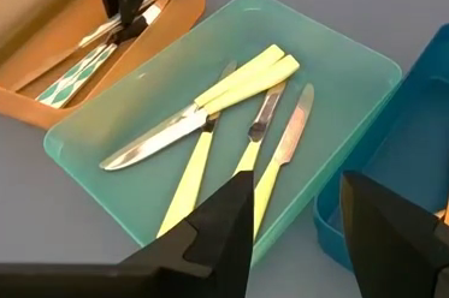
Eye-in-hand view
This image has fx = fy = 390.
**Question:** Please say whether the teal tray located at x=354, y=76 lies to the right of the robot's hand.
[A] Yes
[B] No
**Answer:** [A]

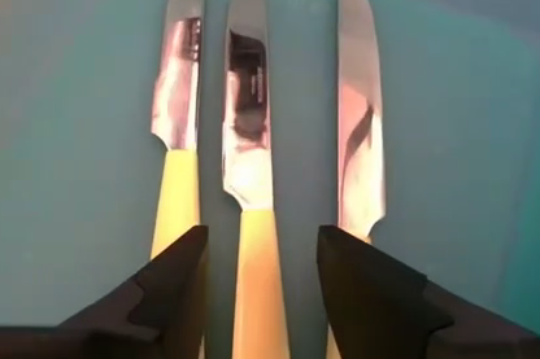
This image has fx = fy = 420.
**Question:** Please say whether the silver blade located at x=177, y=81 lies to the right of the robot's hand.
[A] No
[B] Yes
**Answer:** [A]

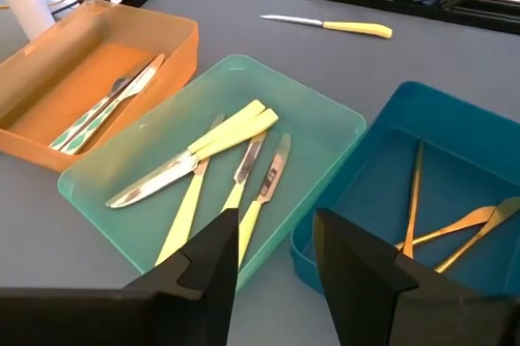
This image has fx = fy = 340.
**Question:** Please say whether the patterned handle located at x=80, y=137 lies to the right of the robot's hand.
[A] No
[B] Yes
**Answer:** [A]

